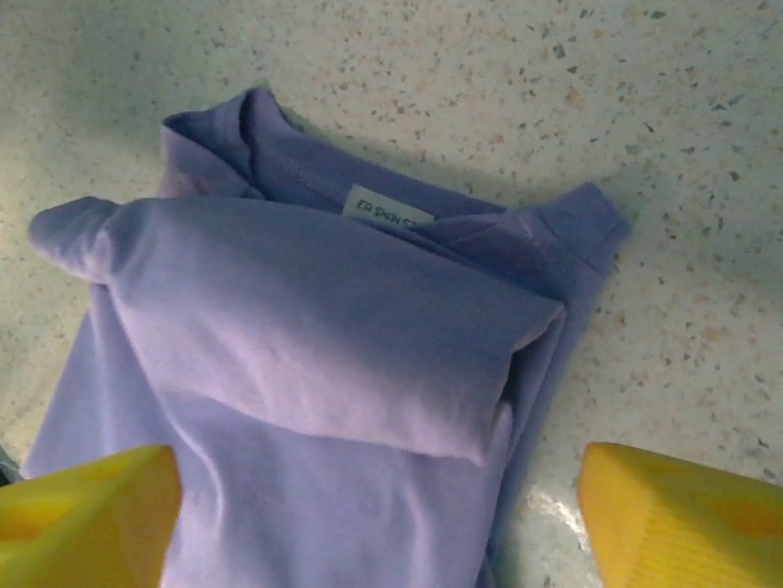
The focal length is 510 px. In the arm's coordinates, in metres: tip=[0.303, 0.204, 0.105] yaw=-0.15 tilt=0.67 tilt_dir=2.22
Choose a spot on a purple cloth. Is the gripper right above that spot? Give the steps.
Purple cloth: pixel (344, 374)
Going straight down, the gripper lands at: (462, 414)
Offset right in the picture ≈ -0.030 m
Offset up in the picture ≈ 0.010 m
Picture right, in the arm's axes = (cos(yaw), sin(yaw)) = (cos(-0.15), sin(-0.15)) = (0.989, -0.149)
Picture up, in the arm's axes = (-sin(yaw), cos(yaw)) = (0.149, 0.989)
Move = offset right × picture right + offset up × picture up = -0.030 × (0.989, -0.149) + 0.010 × (0.149, 0.989) = (-0.028, 0.014) m
New position = tip + move = (0.303, 0.204) + (-0.028, 0.014) = (0.275, 0.218) m
Distance to move = √((-0.028)² + 0.014²) = 0.031 m
Lined up (within 0.02 m)? 0.031 ≥ 0.02, so no
